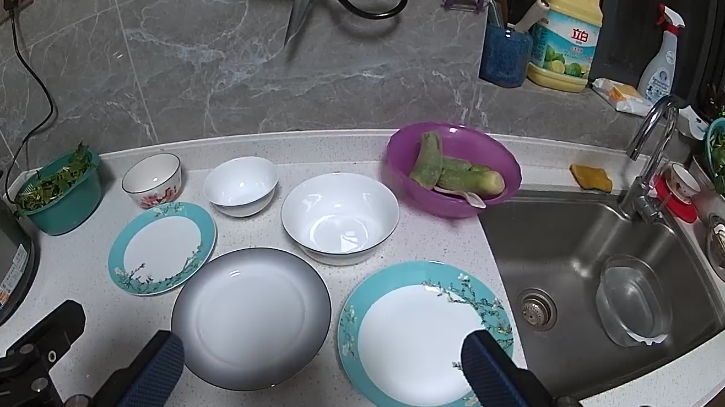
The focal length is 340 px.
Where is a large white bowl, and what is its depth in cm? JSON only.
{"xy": [340, 215], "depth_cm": 51.4}
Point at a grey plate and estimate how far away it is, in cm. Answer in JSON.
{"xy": [251, 317], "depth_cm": 39.7}
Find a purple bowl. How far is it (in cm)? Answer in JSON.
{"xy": [462, 141], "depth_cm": 53.9}
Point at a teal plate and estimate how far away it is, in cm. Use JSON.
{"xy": [413, 335], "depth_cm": 37.2}
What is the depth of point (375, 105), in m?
0.54
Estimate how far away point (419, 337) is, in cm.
37.0
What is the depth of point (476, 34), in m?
0.43
